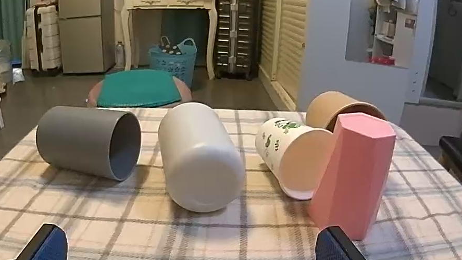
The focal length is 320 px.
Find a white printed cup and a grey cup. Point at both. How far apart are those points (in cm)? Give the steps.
White printed cup: pixel (296, 152), depth ≈ 27.7 cm
Grey cup: pixel (99, 143), depth ≈ 29.3 cm
Difference in the image plane ≈ 18.1 cm
Depth difference = 29.3 - 27.7 = 1.6 cm
Distance = sqrt(difference in the image plane^2 + depth difference^2) = sqrt(18.1^2 + 1.6^2) = 18.2 cm
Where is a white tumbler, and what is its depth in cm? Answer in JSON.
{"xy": [203, 164], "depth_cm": 25.5}
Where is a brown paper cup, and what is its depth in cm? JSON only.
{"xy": [322, 112], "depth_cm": 33.6}
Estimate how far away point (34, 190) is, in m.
0.305
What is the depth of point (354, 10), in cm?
125.0
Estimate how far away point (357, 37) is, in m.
1.305
